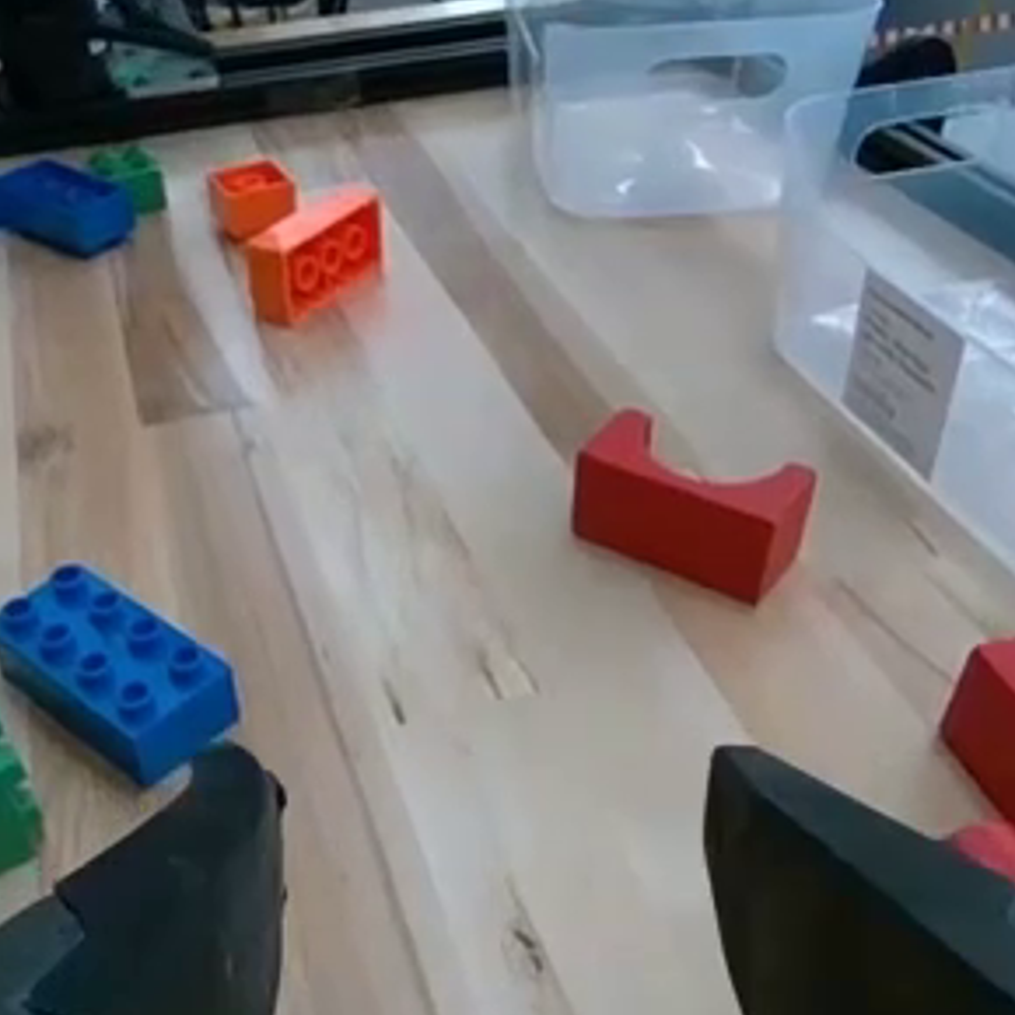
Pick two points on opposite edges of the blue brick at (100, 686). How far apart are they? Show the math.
Real size ≈ 3.8 cm
Opposite edges: (66, 730), (160, 612)
Size in the image = sqrt((160 - 66)^2 + (730 - 612)^2) = 151 px
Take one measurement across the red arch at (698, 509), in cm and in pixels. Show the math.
Real size ≈ 6.7 cm
Opposite edges: (575, 468), (804, 544)
Size in the image = sqrt((804 - 575)^2 + (544 - 468)^2) = 241 px
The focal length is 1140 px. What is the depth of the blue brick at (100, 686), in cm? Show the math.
Distance from the camera = focal length * real size / size in the image = 1140 * 3.8 / 151 = 28.7 cm
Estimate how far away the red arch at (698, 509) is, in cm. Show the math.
Distance from the camera = focal length * real size / size in the image = 1140 * 6.7 / 241 = 31.7 cm
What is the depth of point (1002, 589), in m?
0.319
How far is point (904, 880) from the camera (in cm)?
7.5
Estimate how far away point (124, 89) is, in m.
0.610
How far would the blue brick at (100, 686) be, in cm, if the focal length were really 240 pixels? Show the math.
Distance from the camera = focal length * real size / size in the image = 240 * 3.8 / 151 = 6.0 cm
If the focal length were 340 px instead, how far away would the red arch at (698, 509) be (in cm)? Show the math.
Distance from the camera = focal length * real size / size in the image = 340 * 6.7 / 241 = 9.5 cm
